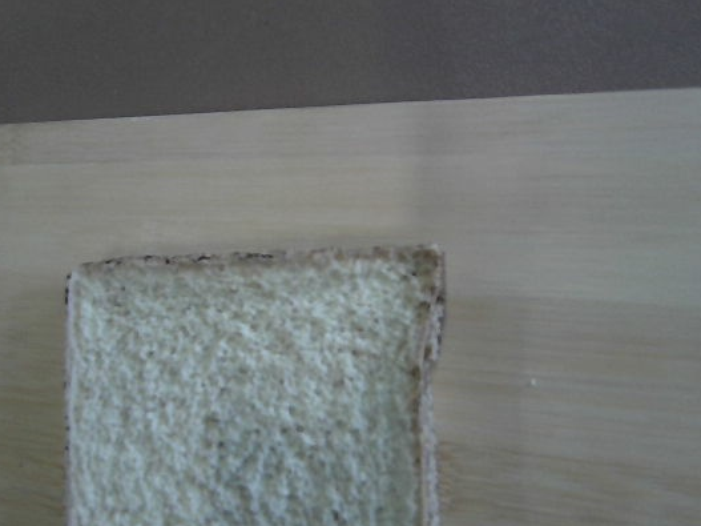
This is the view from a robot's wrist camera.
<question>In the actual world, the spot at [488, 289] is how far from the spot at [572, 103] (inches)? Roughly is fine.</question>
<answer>2 inches</answer>
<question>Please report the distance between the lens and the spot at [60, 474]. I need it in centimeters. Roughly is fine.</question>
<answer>19 centimeters</answer>
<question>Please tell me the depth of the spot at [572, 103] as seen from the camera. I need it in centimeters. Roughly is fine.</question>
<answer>17 centimeters</answer>
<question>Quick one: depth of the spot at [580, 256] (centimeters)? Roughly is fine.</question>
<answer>16 centimeters</answer>
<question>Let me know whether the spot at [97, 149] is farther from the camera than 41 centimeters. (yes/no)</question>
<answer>No</answer>
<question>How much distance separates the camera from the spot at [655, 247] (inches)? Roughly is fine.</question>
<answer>6 inches</answer>
